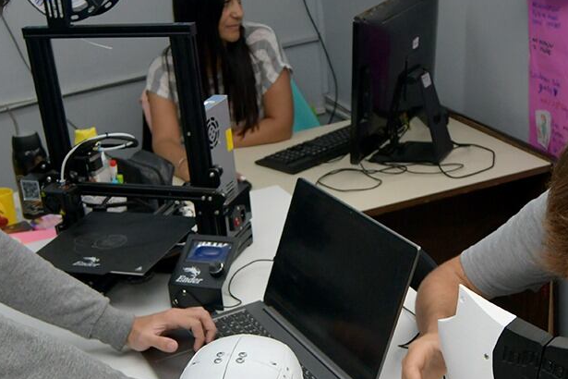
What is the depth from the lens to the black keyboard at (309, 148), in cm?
249.6
